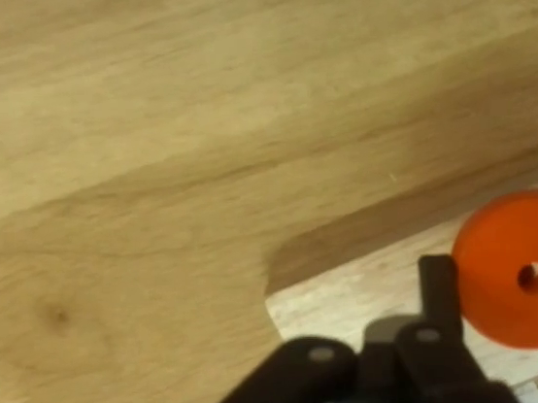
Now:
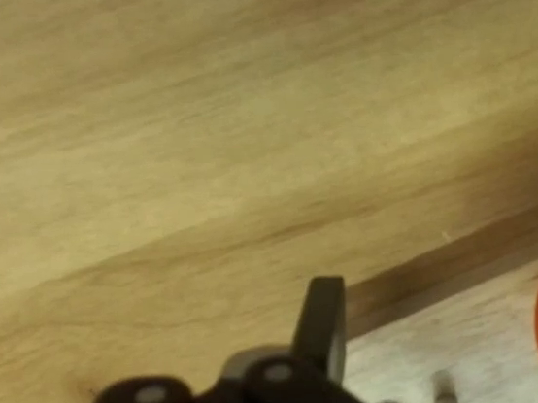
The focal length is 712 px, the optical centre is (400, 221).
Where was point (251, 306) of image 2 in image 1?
[210, 239]
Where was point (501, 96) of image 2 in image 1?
[445, 46]
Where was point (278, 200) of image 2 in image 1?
[236, 139]
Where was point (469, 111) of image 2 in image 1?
[415, 59]
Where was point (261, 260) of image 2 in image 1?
[220, 196]
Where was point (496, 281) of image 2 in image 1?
[437, 219]
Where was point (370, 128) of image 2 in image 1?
[322, 73]
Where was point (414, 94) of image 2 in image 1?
[363, 42]
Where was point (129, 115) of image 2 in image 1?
[95, 54]
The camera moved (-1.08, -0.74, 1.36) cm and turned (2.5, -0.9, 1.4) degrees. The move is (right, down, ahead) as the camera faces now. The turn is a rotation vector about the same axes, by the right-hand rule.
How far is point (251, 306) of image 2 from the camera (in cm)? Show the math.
Match in image 1: (210, 239)
Lens distortion: small
Without the rotation = (210, 239) rotated by (-2.5, 0.9, -1.4) degrees = (222, 274)
Shift in y = 274 - 306 = -32 px
Pixels from centre = 274 - 221 = 53 px
Depth = (focal length · move down - pixels from centre · move ahead) / shift = (712 · (-0.74) - 53 · 1.36) / (-32) = (-526.88 - 72.08) / (-32) = -598.96 / (-32) = 18.7 cm
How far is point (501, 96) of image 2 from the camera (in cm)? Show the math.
Match in image 1: (445, 46)
Lens distortion: small
Without the rotation = (445, 46) rotated by (-2.5, 0.9, -1.4) degrees = (452, 77)
Shift in x = 452 - 501 = -49 px
Pixels from centre = 452 - 400 = 52 px
Depth = (focal length · move right - pixels from centre · move ahead) / shift = (712 · (-1.08) - 52 · 1.36) / (-49) = (-768.96 - 70.72) / (-49) = -839.68 / (-49) = 17.1 cm
